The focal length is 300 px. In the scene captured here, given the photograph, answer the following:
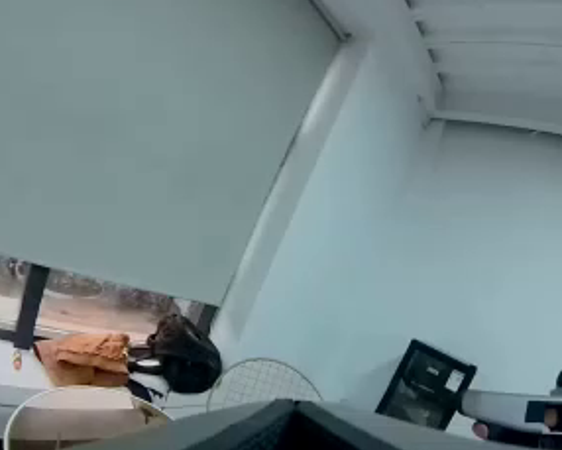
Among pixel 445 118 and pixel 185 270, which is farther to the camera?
pixel 445 118

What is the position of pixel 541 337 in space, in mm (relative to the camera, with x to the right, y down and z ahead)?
(1631, 659, 1400)

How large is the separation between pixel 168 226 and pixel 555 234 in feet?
7.674

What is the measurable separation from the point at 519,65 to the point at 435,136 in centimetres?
87.0

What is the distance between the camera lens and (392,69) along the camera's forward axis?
1.862m

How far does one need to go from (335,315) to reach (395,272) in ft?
1.913

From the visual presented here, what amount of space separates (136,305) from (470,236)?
2228mm

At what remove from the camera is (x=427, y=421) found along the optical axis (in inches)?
49.25

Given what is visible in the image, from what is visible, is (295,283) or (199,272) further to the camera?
(295,283)

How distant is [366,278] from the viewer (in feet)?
7.175

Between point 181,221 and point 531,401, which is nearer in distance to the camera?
point 531,401

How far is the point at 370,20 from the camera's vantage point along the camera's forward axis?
5.238 feet

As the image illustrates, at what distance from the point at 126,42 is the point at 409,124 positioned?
6.519ft

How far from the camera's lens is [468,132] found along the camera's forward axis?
85.21 inches

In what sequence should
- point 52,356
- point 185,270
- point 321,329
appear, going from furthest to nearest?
point 321,329
point 185,270
point 52,356

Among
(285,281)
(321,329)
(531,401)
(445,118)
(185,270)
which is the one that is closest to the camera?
(531,401)

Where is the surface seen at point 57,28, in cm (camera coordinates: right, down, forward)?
(-77.5, -70.9, 82.1)

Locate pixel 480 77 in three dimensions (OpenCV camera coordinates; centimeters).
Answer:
(148.9, -115.9, 191.2)

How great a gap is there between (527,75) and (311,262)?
1.994 m

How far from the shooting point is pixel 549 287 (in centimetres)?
147.5

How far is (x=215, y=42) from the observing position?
123.4 cm

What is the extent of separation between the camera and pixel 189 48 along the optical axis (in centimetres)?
116.8

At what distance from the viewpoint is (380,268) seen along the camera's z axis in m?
2.208
